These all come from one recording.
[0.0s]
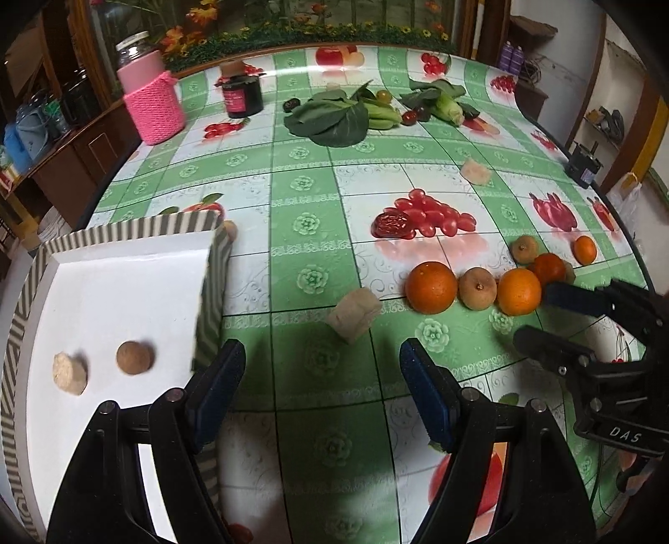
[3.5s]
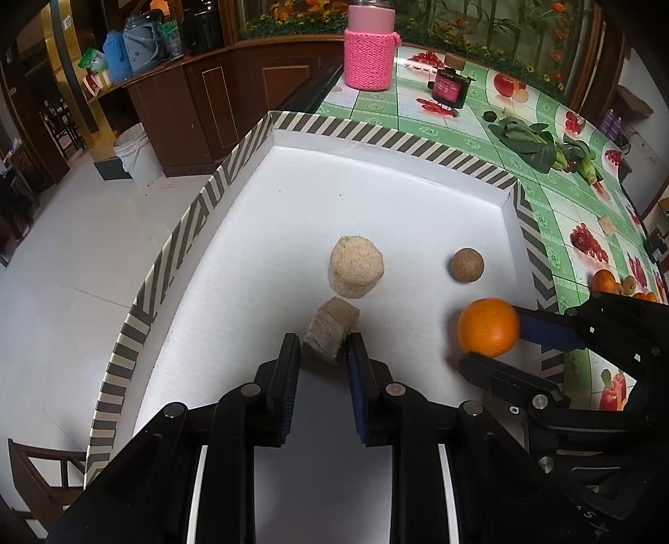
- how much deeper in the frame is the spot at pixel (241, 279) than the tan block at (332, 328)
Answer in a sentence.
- The spot at pixel (241, 279) sits deeper in the scene than the tan block at (332, 328), by 3.7 centimetres.
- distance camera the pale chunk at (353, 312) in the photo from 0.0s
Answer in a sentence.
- The pale chunk at (353, 312) in the photo from 0.0s lies at roughly 12.8 centimetres from the camera.
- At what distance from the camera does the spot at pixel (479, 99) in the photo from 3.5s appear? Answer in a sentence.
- From the lens, the spot at pixel (479, 99) in the photo from 3.5s is about 35.0 centimetres away.
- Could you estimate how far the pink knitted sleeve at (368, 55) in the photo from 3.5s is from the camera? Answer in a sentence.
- Along the camera's viewing axis, the pink knitted sleeve at (368, 55) in the photo from 3.5s is 26.3 centimetres out.
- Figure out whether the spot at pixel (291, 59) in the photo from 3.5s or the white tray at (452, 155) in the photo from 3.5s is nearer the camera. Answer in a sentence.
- Between the white tray at (452, 155) in the photo from 3.5s and the spot at pixel (291, 59) in the photo from 3.5s, the one that comes first in depth is the white tray at (452, 155) in the photo from 3.5s.
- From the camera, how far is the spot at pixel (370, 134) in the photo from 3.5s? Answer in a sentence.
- The depth of the spot at pixel (370, 134) in the photo from 3.5s is 18.1 centimetres.
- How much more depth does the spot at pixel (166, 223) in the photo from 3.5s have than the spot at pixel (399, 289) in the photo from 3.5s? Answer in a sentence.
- The camera's distance to the spot at pixel (166, 223) in the photo from 3.5s is greater than its distance to the spot at pixel (399, 289) in the photo from 3.5s by 103.0 centimetres.
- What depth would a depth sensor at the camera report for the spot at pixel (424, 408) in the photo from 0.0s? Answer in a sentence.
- The range from the camera to the spot at pixel (424, 408) in the photo from 0.0s is 8.0 centimetres.
